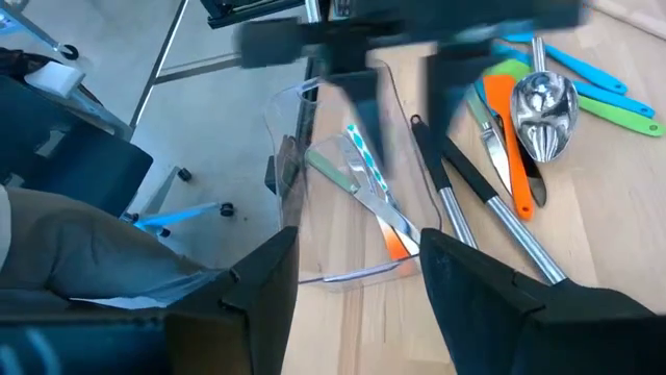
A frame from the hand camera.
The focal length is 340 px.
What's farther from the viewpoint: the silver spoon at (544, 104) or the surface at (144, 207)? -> the surface at (144, 207)
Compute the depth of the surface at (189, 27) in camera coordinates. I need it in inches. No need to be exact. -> 99 in
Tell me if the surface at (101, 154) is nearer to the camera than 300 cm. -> yes
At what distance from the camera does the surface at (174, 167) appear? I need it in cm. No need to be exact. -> 176 cm
